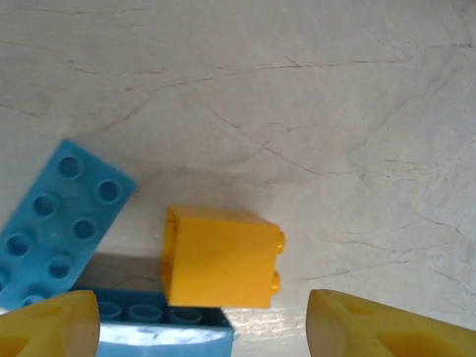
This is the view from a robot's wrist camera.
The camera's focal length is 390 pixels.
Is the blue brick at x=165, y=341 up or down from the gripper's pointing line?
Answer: down
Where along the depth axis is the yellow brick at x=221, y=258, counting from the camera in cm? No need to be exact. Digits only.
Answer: 14
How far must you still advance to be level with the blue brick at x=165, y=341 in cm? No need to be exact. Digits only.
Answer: 3
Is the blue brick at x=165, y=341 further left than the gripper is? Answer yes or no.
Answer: yes
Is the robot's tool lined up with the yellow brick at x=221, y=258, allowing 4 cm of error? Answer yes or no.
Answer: yes
